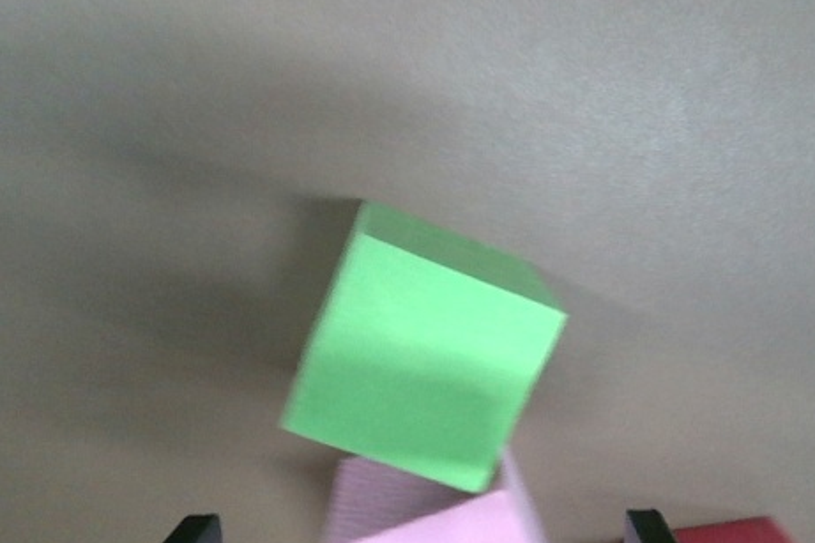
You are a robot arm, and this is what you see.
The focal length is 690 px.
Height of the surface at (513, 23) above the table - 0 centimetres
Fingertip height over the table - 9 centimetres
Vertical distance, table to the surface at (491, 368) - 6 centimetres
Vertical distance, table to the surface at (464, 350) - 6 centimetres
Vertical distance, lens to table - 23 centimetres
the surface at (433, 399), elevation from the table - 6 centimetres
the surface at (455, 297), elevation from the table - 6 centimetres
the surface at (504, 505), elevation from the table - 5 centimetres
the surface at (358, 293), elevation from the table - 6 centimetres
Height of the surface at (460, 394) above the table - 6 centimetres
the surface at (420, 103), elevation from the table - 0 centimetres
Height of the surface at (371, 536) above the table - 5 centimetres
